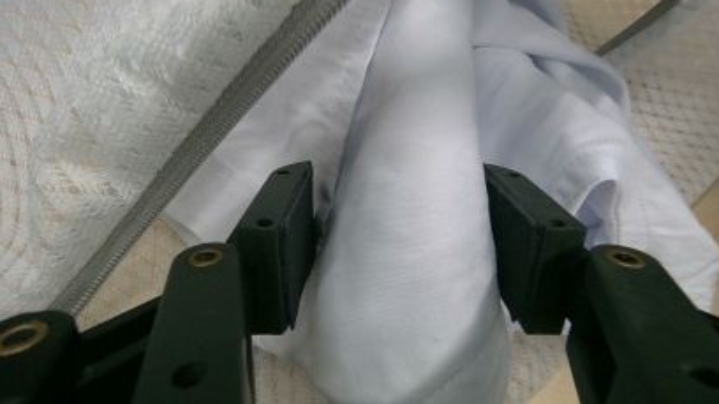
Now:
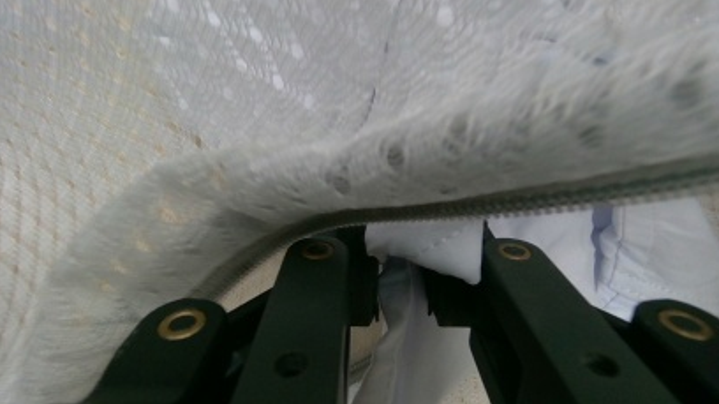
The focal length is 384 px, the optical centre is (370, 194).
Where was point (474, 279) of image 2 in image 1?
[354, 112]
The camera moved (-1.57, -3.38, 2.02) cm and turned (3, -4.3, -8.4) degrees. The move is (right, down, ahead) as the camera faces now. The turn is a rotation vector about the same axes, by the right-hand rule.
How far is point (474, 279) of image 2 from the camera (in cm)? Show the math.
Same point in image 1: (354, 112)
Lens distortion: small
Corrected for the turn = (354, 112) rotated by (-3, 4.3, 8.4) degrees = (393, 133)
Parallax in y = 133 - 279 = -146 px
Pixels from centre = 133 - 194 = -61 px
Depth = (focal length * move down - pixels from centre * move ahead) / parallax = (384 * (-3.38) - (-61) * 2.02) / (-146) = (-1297.92 - (-123.22)) / (-146) = -1174.7 / (-146) = 8.0 cm
